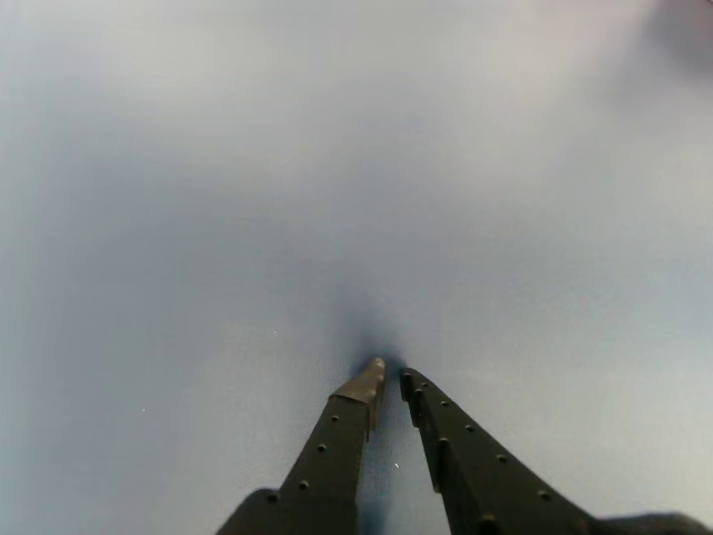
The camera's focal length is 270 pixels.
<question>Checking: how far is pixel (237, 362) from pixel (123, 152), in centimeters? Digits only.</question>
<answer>10.4</answer>
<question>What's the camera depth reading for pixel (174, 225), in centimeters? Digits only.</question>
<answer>11.9</answer>
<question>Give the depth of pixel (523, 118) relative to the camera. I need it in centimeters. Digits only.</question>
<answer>11.3</answer>
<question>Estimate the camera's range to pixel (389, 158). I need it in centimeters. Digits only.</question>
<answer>11.6</answer>
